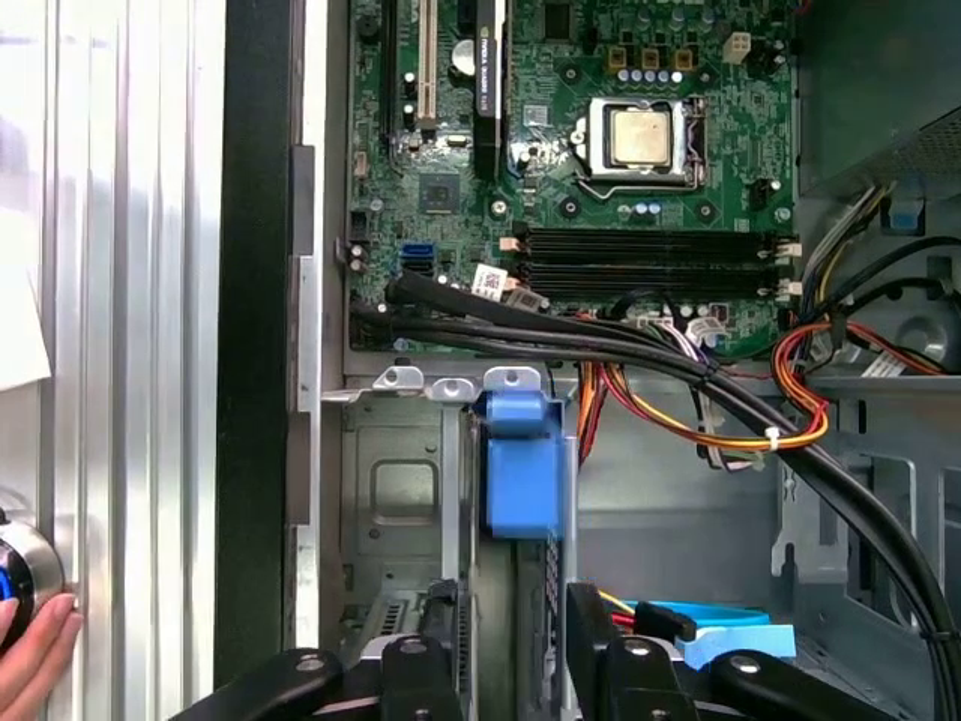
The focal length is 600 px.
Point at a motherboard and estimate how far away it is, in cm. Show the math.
Position in the image: (562, 156)
Opposite edges: (350, 177), (792, 177)
Size in pixels = 792 - 350 = 442 px
Real size ≈ 24.5 cm
Distance = focal length · real size / size in pixels = 600 · 24.5 / 442 = 33.3 cm
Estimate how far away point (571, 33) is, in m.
0.328
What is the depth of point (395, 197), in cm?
32.2
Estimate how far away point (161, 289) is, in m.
0.333
